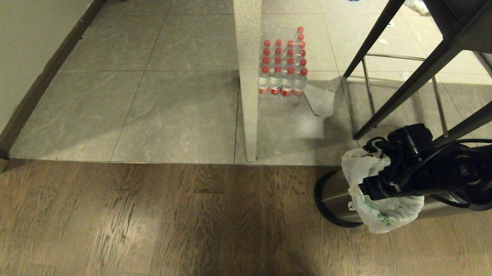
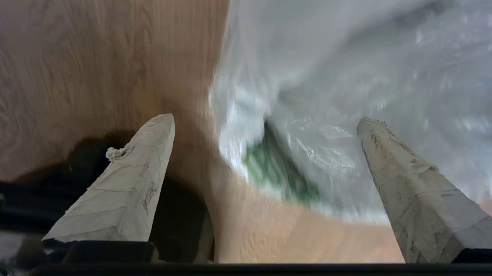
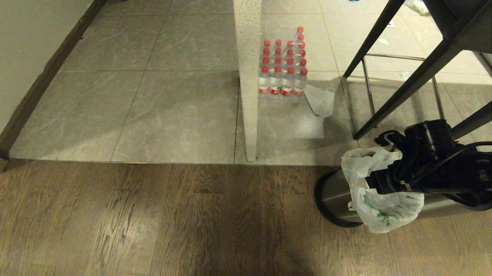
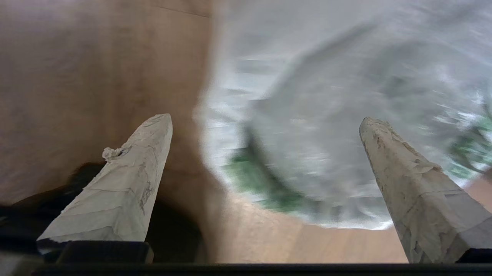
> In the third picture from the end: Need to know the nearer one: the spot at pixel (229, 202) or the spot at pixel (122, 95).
spot at pixel (122, 95)
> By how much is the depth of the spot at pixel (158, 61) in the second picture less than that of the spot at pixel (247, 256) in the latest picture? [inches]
10.1
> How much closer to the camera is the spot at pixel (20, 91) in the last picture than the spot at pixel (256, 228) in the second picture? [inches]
8.5
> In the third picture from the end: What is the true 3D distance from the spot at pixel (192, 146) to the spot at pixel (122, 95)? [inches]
6.9
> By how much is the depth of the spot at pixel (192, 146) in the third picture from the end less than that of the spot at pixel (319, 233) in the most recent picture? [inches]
3.6
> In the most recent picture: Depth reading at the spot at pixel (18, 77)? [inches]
19.2
